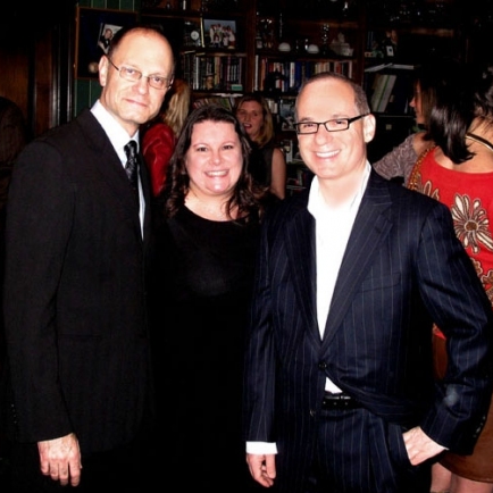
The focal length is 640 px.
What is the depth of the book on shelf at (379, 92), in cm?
598.8
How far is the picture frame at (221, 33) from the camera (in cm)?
552.7
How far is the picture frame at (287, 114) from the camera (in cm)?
582.8
